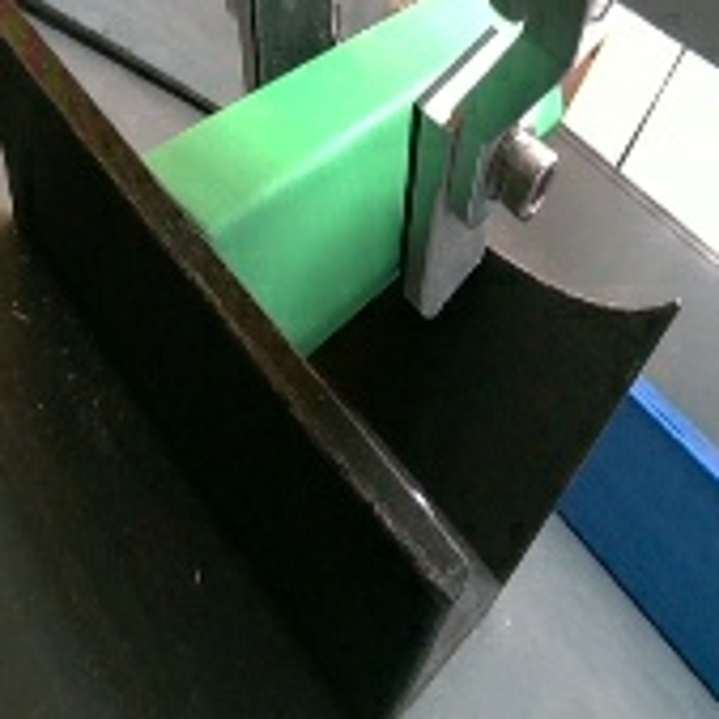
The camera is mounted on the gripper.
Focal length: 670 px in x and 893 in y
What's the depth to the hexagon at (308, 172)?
roughly 11.4 cm
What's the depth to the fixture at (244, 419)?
roughly 9.9 cm
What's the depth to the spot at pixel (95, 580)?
roughly 9.6 cm
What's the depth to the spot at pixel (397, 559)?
roughly 8.3 cm
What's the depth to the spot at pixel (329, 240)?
roughly 12.3 cm
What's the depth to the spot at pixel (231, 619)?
roughly 11.0 cm
